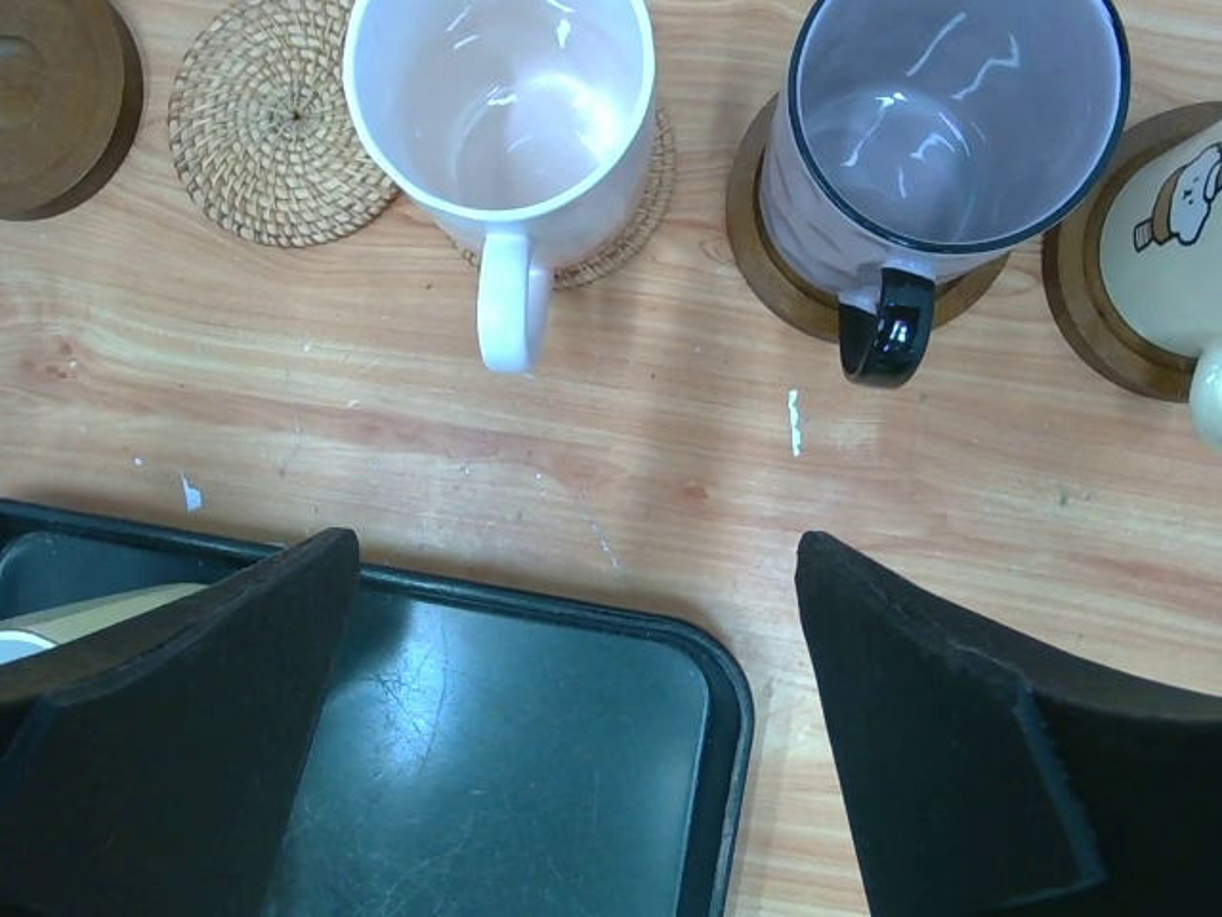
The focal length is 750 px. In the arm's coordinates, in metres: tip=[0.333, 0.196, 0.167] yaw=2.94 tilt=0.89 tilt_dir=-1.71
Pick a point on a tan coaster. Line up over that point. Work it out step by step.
Tan coaster: pixel (258, 125)
Going straight down, the gripper lands at: (616, 512)
Gap right in the picture ≈ -0.148 m
Gap up in the picture ≈ 0.159 m
Picture right, in the arm's axes = (cos(yaw), sin(yaw)) = (cos(2.94), sin(2.94)) = (-0.980, 0.200)
Picture up, in the arm's axes = (-sin(yaw), cos(yaw)) = (-0.200, -0.980)
Move = gap right · picture right + gap up · picture up = -0.148 · (-0.980, 0.200) + 0.159 · (-0.200, -0.980) = (0.113, -0.185) m
Target = tip + move = (0.333, 0.196) + (0.113, -0.185) = (0.446, 0.011) m
Distance to move = √(0.113² + (-0.185)²) = 0.217 m
Lined up before moving (within 0.02 m)? 0.217 ≥ 0.02, so no
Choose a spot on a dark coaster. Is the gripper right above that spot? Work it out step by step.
Dark coaster: pixel (56, 79)
Going straight down, the gripper lands at: (616, 512)
Gap right in the picture ≈ -0.235 m
Gap up in the picture ≈ 0.179 m
Picture right, in the arm's axes = (cos(yaw), sin(yaw)) = (cos(2.94), sin(2.94)) = (-0.980, 0.200)
Picture up, in the arm's axes = (-sin(yaw), cos(yaw)) = (-0.200, -0.980)
Move = gap right · picture right + gap up · picture up = -0.235 · (-0.980, 0.200) + 0.179 · (-0.200, -0.980) = (0.194, -0.222) m
Target = tip + move = (0.333, 0.196) + (0.194, -0.222) = (0.527, -0.026) m
Distance to move = √(0.194² + (-0.222)²) = 0.295 m
Lined up (within 0.02 m)? 0.295 ≥ 0.02, so no
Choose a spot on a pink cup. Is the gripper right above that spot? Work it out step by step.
Pink cup: pixel (499, 115)
Going straight down, the gripper lands at: (616, 512)
Gap right in the picture ≈ -0.046 m
Gap up in the picture ≈ 0.157 m
Picture right, in the arm's axes = (cos(yaw), sin(yaw)) = (cos(2.94), sin(2.94)) = (-0.980, 0.200)
Picture up, in the arm's axes = (-sin(yaw), cos(yaw)) = (-0.200, -0.980)
Move = gap right · picture right + gap up · picture up = -0.046 · (-0.980, 0.200) + 0.157 · (-0.200, -0.980) = (0.014, -0.163) m
Target = tip + move = (0.333, 0.196) + (0.014, -0.163) = (0.347, 0.033) m
Distance to move = √(0.014² + (-0.163)²) = 0.164 m
Lined up (within 0.02 m)? 0.164 ≥ 0.02, so no
